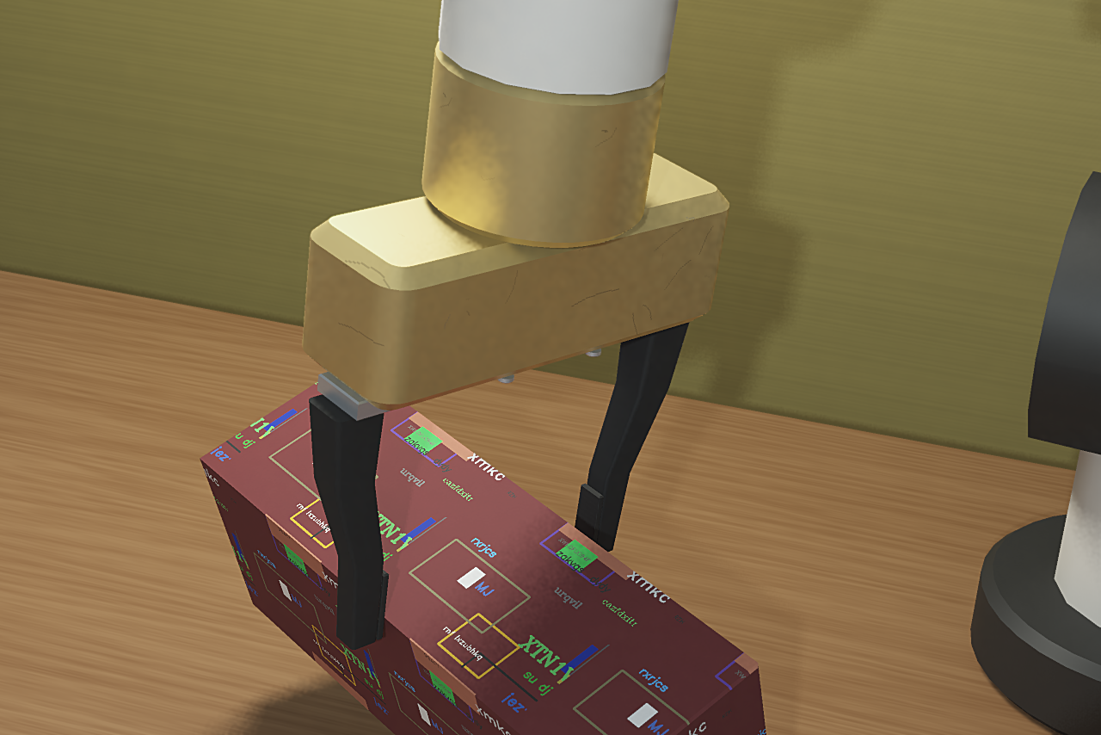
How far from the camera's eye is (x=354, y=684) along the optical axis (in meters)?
0.663

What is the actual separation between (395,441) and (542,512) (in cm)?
6.4

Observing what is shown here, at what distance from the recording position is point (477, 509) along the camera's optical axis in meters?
0.626

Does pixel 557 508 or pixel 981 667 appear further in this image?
pixel 557 508

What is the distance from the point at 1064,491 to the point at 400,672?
0.412 metres

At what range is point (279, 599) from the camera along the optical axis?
679 millimetres

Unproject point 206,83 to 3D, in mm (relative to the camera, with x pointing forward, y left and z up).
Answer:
(1166, 204, 168)

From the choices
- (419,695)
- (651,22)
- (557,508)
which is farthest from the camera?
(557,508)

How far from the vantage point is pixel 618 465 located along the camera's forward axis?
2.101 ft

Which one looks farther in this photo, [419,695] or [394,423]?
[394,423]

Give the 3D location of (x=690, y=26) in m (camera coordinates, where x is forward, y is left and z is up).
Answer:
(1.066, -0.076, 0.185)

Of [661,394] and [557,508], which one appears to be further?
[557,508]

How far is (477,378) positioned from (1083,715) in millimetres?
303

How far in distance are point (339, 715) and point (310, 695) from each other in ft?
0.054

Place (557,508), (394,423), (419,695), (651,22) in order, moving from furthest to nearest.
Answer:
(557,508) > (394,423) > (419,695) > (651,22)

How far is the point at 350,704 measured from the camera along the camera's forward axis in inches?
28.55

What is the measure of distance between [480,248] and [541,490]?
0.356 m

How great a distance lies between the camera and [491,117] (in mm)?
524

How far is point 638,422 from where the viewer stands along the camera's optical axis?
2.088 feet

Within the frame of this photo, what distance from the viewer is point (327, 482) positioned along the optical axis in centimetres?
55.9

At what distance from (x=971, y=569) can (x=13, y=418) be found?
0.438 m

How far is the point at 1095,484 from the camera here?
0.729 meters

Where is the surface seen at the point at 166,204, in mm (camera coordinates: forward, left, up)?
(1207, 235, 100)
